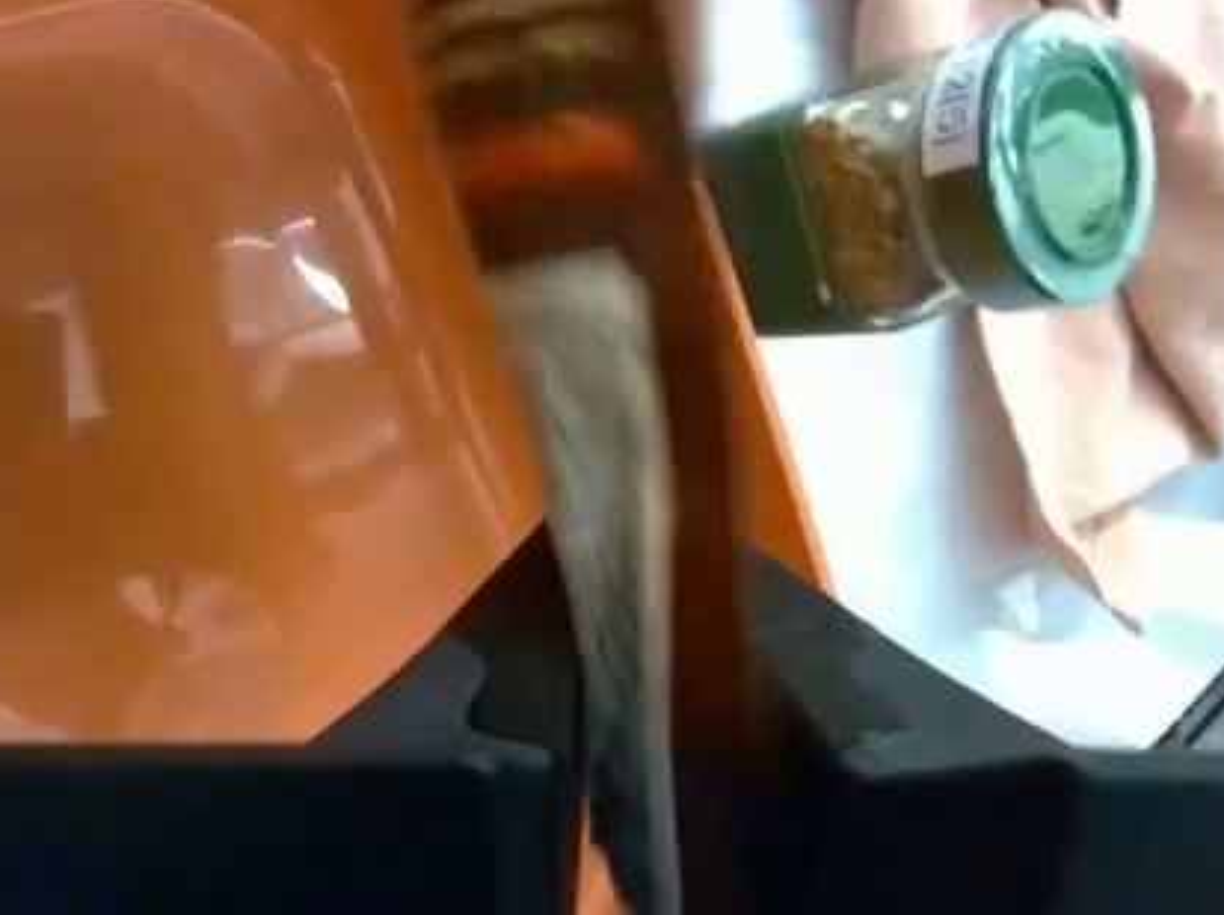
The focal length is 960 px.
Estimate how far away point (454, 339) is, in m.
0.21
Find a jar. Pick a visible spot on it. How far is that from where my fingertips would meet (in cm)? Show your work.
Where the fingertips would meet: at (637, 558), depth ≈ 11.0 cm
Jar: at (940, 190), depth ≈ 14.1 cm
Ahead = object depth - fingertip depth = 14.1 - 11.0 = 3.1 cm
Right of the fingertips ≈ 4.8 cm
Down from the fingertips ≈ -4.8 cm
Straight-line distance = sqrt(ahead^2 + right^2 + down^2) = sqrt(3.1^2 + 4.8^2 + (-4.8)^2) = 7.5 cm
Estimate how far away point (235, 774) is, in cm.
3.4
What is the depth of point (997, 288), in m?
0.15
